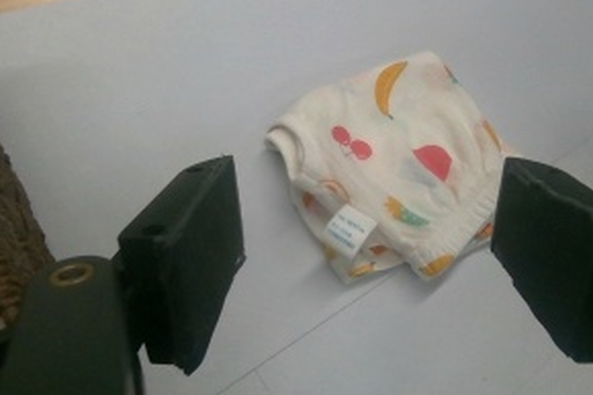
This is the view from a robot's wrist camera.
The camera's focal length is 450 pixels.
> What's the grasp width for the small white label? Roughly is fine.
The true width of the small white label is 2 cm.
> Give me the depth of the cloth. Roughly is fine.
In this image, the depth of the cloth is roughly 30 cm.
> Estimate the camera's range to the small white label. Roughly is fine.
The z-distance from the camera to the small white label is 23 cm.
